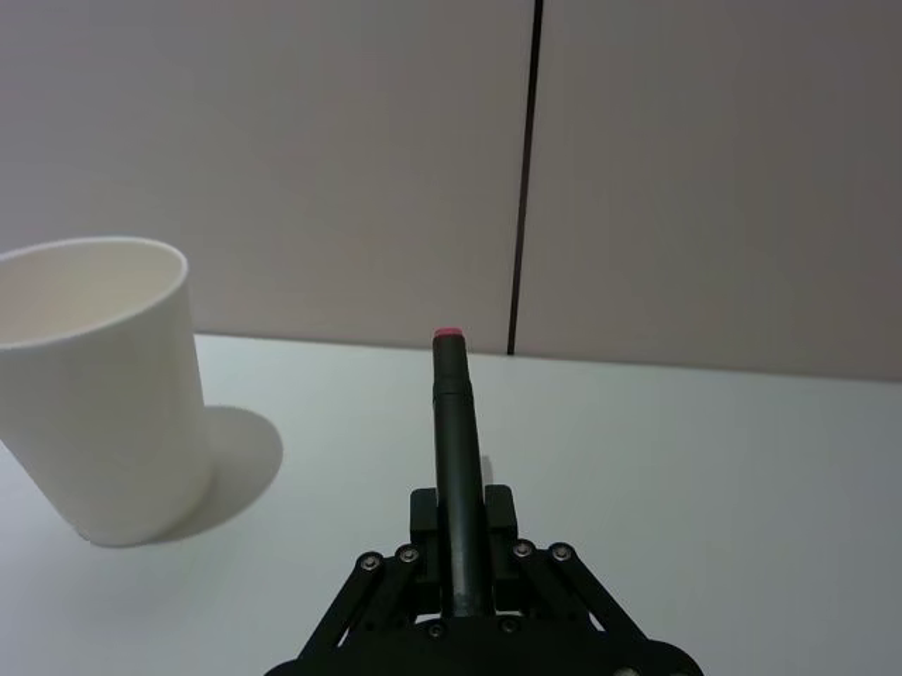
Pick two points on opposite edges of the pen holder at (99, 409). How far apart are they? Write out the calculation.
Physical size ~ 14.0 cm
Edges: (80, 240), (117, 545)
Size in pixels = sqrt((117 - 80)**2 + (545 - 240)**2) = 307 px
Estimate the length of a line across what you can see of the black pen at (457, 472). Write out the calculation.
Physical size ~ 1.3 cm
Edges: (435, 473), (480, 471)
Size in pixels = sqrt((480 - 435)**2 + (473 - 471)**2) = 45 px
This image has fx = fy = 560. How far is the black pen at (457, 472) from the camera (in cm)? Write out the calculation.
Depth = focal length * physical size / size in pixels = 560 * 1.3 / 45 = 16.2 cm
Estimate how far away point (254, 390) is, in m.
0.344
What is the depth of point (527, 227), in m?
0.323
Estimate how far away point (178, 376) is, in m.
0.231
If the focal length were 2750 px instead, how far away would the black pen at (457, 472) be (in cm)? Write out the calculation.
Depth = focal length * physical size / size in pixels = 2750 * 1.3 / 45 = 79.4 cm
